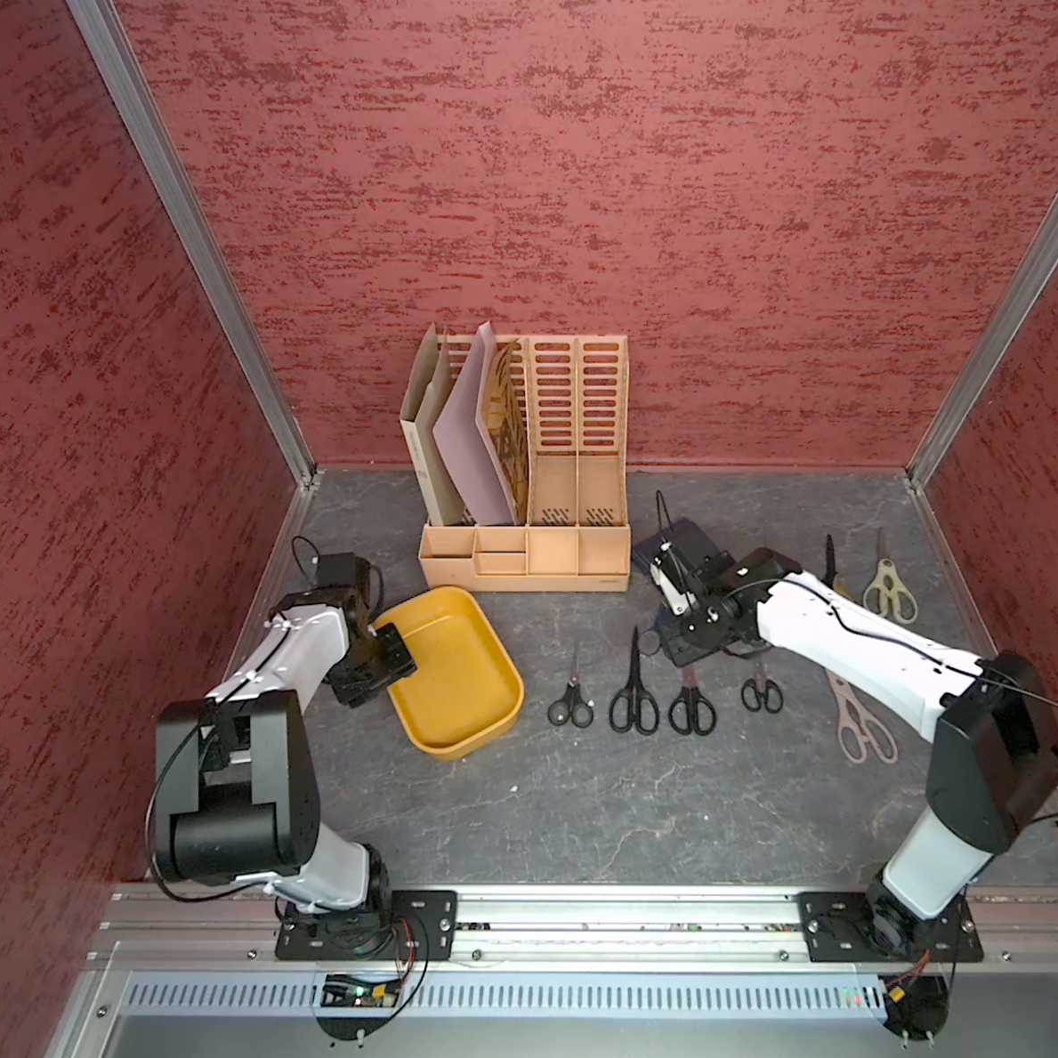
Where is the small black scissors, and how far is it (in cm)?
(570, 708), 92.9 cm
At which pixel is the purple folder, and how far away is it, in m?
(458, 432), 0.957 m
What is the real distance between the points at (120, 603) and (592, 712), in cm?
61.6
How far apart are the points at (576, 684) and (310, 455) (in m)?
0.70
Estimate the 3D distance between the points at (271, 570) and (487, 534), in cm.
42.0
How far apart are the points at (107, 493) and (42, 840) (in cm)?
37.7
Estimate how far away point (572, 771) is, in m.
0.88
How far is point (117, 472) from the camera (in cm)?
77.8
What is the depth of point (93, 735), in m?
0.74
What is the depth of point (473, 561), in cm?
99.2
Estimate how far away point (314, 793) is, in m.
0.50
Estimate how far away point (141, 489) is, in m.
0.82
